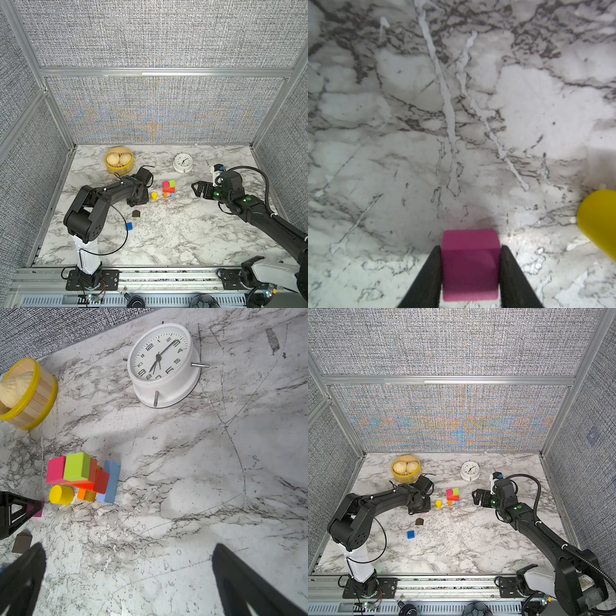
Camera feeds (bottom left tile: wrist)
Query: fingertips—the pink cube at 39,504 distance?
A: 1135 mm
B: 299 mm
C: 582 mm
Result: B
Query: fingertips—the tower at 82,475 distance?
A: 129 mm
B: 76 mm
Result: A
